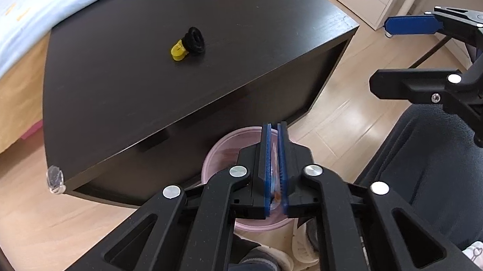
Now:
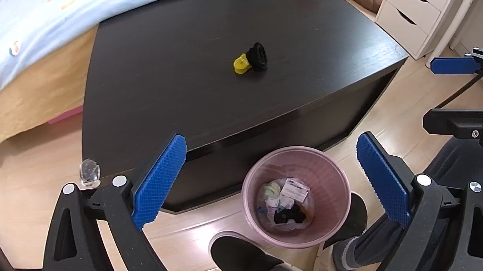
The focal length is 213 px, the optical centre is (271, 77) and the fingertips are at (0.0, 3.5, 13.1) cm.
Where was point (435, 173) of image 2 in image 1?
[392, 146]
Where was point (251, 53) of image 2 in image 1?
[186, 38]
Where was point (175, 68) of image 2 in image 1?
[120, 63]
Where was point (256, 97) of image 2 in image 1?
[195, 82]
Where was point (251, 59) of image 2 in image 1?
[186, 44]
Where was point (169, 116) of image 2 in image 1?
[117, 111]
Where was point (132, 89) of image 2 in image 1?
[83, 90]
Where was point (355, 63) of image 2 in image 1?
[300, 37]
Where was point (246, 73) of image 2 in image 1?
[184, 59]
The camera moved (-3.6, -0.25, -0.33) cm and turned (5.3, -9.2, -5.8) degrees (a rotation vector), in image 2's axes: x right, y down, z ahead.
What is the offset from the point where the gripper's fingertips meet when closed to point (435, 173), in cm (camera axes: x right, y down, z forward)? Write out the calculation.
Match in image 1: (392, 146)
Lens distortion: too large to triangulate
Depth by eye ≈ 19.4 cm
Right of the camera ≈ 21.4 cm
Down from the camera ≈ 12.5 cm
From the fingertips = (right, down, depth) - fingertips = (21.4, 12.5, 19.4) - (0.0, 3.5, 13.1) = (21.4, 9.0, 6.3) cm
Between the fingers? no
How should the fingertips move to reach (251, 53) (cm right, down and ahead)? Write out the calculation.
Match in image 1: (186, 38)
Lens distortion: too large to triangulate
Depth by eye ≈ 29.3 cm
Right of the camera = (x - centre x) × depth / focal length = (251 - 271) × 29.3 / 213 = -2.8 cm
Down from the camera = (y - centre y) × depth / focal length = (53 - 77) × 29.3 / 213 = -3.3 cm
From the fingertips = (right, down, depth) - fingertips = (-2.8, -3.3, 29.3) - (0.0, 3.5, 13.1) = (-2.8, -6.8, 16.2) cm
Between the fingers? no
